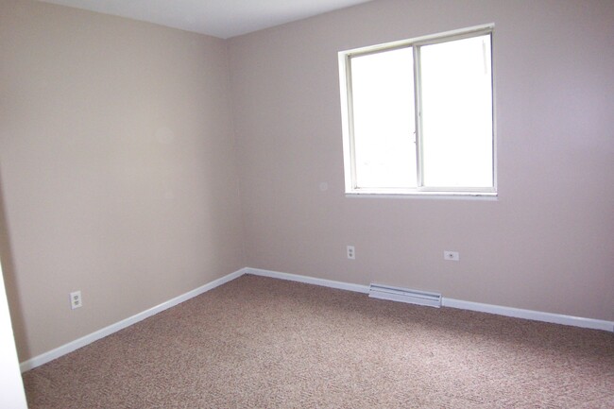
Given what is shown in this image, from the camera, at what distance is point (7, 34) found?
2678mm

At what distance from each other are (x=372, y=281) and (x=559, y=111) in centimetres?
194

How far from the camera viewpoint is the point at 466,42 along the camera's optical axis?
3225mm

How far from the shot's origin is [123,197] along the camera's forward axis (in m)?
3.38

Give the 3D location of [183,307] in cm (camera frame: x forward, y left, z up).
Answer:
(374, 107, -89)

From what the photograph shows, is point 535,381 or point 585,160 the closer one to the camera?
point 535,381

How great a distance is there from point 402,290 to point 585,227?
1.41 metres

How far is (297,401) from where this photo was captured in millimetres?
2281

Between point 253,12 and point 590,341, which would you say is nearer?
point 590,341

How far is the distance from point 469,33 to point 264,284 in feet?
9.18

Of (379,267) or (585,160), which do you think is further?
(379,267)

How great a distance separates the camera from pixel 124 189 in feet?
11.1

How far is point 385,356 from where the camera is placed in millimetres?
2699

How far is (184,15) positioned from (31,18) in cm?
106

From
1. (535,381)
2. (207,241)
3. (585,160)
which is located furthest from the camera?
(207,241)

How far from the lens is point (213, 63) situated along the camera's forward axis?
13.6 feet

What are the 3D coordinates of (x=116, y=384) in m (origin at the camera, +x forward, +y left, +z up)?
(2.56, 1.13, -1.07)

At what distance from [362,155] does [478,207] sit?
1.14m

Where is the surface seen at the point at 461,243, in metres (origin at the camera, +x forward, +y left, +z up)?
(3.30, -1.19, -0.30)

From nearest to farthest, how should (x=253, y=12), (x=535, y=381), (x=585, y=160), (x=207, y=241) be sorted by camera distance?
(x=535, y=381) → (x=585, y=160) → (x=253, y=12) → (x=207, y=241)

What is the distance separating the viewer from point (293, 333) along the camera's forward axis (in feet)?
10.2

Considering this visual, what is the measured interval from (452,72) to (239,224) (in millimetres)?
2508

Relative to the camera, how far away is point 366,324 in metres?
3.19
